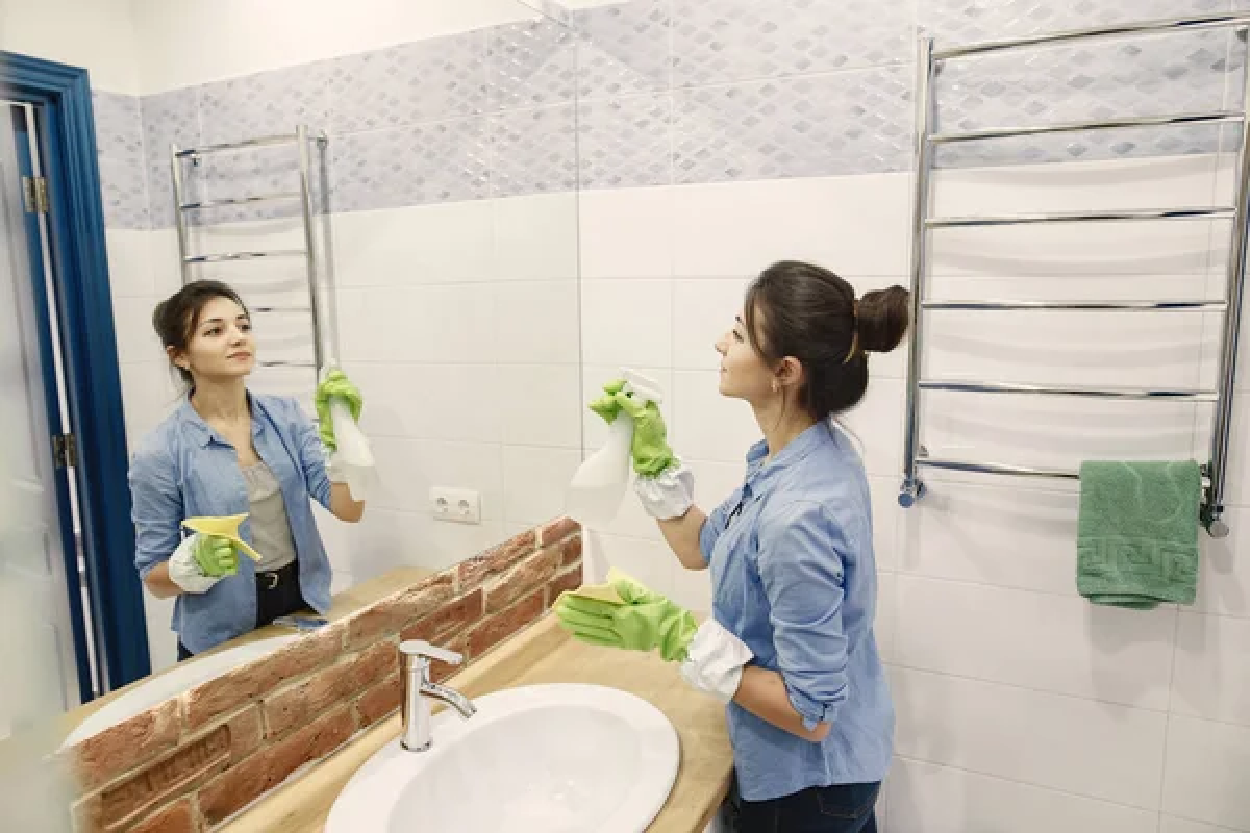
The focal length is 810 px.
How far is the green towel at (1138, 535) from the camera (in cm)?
132.0
